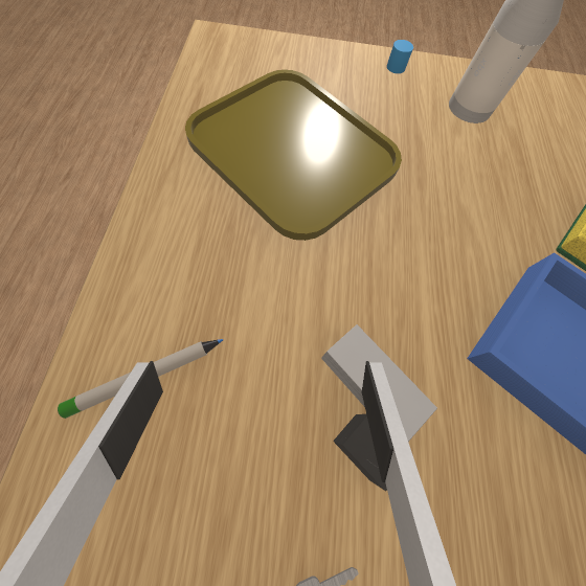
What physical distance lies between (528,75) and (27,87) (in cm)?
182.7

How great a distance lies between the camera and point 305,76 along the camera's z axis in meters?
0.41

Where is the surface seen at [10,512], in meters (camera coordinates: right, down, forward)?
(-0.207, 0.161, 0.222)

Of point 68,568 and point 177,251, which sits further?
point 177,251

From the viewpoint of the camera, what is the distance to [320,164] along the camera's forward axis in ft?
1.19

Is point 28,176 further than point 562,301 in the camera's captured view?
Yes

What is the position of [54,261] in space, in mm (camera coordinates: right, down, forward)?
(-801, -107, 1016)

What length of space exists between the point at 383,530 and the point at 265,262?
0.816 feet

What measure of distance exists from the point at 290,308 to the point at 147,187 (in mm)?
213

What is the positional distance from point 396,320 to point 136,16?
2122 mm

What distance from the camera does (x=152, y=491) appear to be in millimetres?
232

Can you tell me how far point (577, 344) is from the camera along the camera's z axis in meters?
0.30

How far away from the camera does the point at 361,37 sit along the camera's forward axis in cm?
160.6

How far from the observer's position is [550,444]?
0.862 feet

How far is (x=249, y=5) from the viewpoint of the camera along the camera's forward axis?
1.65m

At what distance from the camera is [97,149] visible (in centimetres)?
120.9

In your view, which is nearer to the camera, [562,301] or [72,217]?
[562,301]

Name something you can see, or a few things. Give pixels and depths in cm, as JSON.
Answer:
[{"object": "marker", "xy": [114, 385], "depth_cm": 24.7}, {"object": "tray", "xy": [293, 152], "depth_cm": 36.8}, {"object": "bottle", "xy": [503, 57], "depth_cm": 34.0}, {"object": "block", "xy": [360, 448], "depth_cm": 21.7}, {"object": "cylinder", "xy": [400, 57], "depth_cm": 42.3}]
